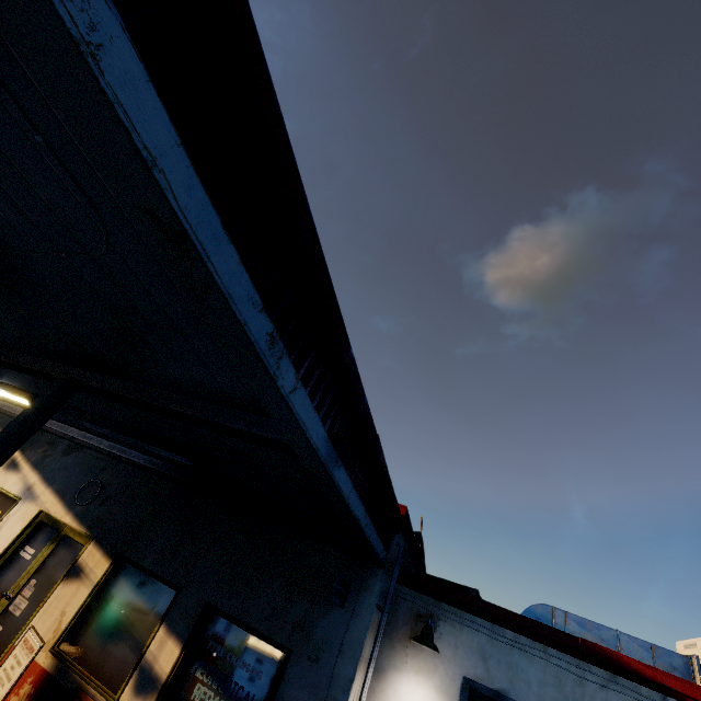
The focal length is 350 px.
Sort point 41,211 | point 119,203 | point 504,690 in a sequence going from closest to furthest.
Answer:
point 119,203 < point 41,211 < point 504,690

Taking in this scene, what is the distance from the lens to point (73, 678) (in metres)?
5.61

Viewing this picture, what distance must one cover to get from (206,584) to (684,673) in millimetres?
8088

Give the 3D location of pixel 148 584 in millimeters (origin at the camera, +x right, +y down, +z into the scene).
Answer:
(-3689, 4269, 6398)

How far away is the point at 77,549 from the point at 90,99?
360 inches

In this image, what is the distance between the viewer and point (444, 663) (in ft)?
18.1

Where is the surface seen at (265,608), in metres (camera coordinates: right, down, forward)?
(-1.39, 4.21, 5.72)

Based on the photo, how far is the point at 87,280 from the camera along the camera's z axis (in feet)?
8.96

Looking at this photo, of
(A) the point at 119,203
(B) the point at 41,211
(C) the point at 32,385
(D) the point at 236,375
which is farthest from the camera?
(C) the point at 32,385

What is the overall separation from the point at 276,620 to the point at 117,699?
8.37 feet

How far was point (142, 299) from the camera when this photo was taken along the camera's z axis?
2621mm

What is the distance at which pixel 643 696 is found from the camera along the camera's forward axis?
486 centimetres

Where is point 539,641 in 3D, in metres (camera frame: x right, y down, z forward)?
(2.92, 4.49, 5.41)

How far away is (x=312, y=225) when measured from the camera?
2129 millimetres

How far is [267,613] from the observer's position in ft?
18.6

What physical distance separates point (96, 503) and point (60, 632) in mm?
2300

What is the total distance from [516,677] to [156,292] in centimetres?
711

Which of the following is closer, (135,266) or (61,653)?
(135,266)

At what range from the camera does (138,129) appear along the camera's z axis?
1.20 metres

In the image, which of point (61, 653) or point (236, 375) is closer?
point (236, 375)

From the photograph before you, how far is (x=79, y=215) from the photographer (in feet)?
6.99

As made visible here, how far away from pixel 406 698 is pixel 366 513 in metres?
3.50

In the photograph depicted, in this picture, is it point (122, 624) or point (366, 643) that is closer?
point (366, 643)
